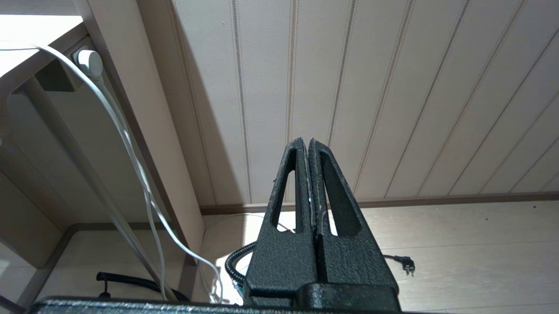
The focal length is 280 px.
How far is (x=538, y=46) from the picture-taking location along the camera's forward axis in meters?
0.636

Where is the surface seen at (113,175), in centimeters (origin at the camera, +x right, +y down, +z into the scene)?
(-47.3, 5.0, 78.7)

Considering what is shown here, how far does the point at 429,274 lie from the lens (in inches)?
33.46

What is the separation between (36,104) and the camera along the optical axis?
347mm

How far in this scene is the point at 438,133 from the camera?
0.806 meters

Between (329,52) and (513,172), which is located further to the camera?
(513,172)

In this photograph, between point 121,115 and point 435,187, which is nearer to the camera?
point 121,115

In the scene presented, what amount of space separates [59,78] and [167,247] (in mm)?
705

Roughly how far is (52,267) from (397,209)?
3.742 ft

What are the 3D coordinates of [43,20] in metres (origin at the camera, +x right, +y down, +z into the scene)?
(-0.313, -0.182, 0.366)

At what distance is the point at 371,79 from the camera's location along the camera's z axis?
0.673 m

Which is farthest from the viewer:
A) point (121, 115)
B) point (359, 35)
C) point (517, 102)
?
point (517, 102)

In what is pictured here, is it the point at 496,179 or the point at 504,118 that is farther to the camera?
the point at 496,179

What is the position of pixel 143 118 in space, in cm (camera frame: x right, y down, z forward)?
(-25.8, -7.5, 52.4)

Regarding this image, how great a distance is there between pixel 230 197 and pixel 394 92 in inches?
23.79

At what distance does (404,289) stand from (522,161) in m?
0.576

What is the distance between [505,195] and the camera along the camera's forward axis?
3.342 feet

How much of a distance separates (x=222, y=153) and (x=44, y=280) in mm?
660

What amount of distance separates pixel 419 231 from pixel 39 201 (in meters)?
1.193

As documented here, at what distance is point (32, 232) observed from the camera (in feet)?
2.638

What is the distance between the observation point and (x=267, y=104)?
709 millimetres

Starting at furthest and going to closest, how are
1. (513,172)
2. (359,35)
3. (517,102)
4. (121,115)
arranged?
(513,172), (517,102), (359,35), (121,115)

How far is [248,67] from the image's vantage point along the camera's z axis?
0.637 meters
